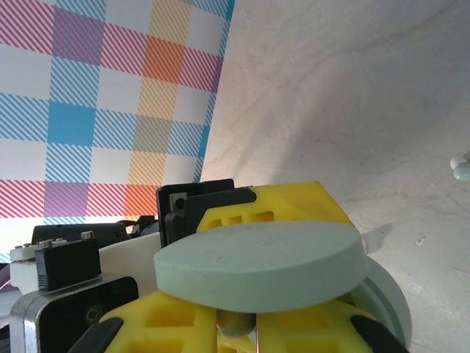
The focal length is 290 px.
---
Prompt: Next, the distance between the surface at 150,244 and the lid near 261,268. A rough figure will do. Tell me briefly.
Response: About 110 mm.

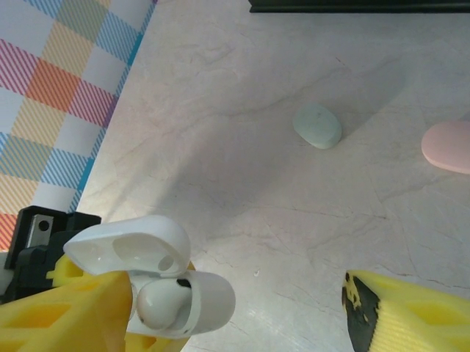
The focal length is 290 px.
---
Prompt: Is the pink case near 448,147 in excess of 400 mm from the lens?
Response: No.

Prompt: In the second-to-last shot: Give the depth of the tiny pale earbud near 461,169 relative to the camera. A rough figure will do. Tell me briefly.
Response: Maybe 261 mm.

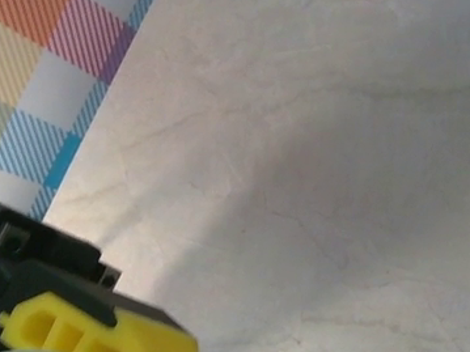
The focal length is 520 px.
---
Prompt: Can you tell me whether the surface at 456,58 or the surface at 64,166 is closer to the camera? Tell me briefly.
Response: That's the surface at 456,58.

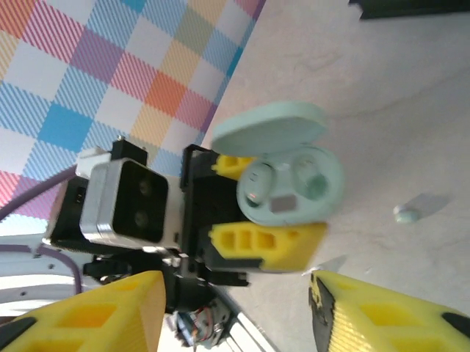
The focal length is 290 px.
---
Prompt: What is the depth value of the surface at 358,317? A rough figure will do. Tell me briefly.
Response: The depth is 62 mm.

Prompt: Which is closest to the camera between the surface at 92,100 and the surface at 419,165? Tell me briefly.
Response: Pretty sure it's the surface at 419,165.

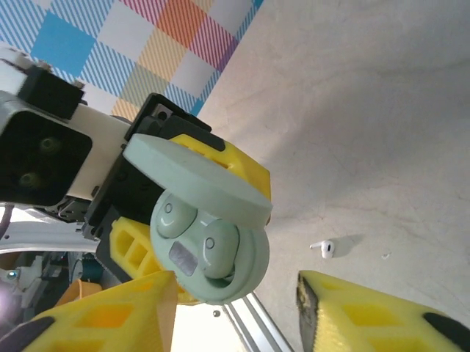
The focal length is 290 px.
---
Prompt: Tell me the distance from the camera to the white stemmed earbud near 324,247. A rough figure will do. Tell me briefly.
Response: Approximately 355 mm.

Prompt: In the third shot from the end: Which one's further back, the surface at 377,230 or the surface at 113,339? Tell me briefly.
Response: It would be the surface at 377,230.

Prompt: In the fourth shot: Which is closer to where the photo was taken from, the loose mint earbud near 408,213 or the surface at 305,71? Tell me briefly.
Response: the loose mint earbud near 408,213

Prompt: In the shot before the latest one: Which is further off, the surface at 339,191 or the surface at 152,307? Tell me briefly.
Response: That would be the surface at 339,191.

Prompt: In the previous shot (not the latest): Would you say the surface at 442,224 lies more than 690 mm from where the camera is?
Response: No.

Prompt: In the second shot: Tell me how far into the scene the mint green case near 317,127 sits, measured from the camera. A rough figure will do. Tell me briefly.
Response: The depth is 323 mm.

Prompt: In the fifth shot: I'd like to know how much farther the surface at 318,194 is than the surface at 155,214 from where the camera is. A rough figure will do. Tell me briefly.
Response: Roughly 265 mm.

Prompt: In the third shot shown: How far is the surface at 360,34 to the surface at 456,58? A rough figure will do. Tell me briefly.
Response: ~91 mm

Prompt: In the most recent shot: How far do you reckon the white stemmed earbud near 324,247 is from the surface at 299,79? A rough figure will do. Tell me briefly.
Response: Just about 284 mm.

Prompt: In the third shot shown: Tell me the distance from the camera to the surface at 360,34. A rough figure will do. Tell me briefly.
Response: 465 mm.

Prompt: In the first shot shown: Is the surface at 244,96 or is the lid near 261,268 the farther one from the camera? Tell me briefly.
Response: That's the surface at 244,96.

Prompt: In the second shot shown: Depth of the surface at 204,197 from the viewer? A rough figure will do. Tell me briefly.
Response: About 439 mm from the camera.

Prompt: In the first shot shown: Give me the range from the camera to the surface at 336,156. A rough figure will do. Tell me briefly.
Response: I'd estimate 381 mm.

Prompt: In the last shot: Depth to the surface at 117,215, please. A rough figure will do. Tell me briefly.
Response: Roughly 149 mm from the viewpoint.

